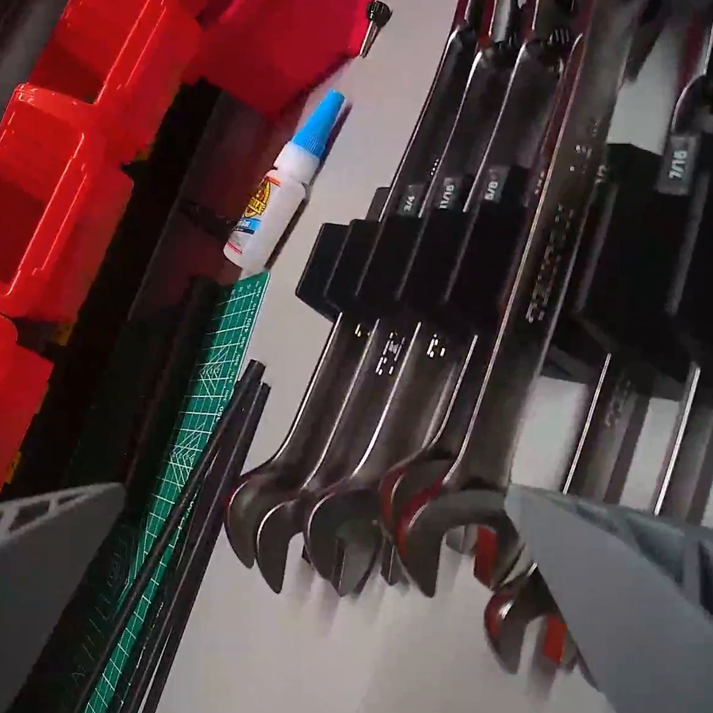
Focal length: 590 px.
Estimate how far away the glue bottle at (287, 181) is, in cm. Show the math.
Physical size ≈ 11.0 cm
Endpoints: (239, 265), (339, 92)
Size in the image = √((339 - 239)² + (265 - 92)²) = 200 px
Depth = focal length · physical size / size in the image = 590 · 11.0 / 200 = 32.5 cm
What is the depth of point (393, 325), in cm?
17.8
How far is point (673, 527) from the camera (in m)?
0.081
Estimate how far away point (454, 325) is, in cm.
15.8
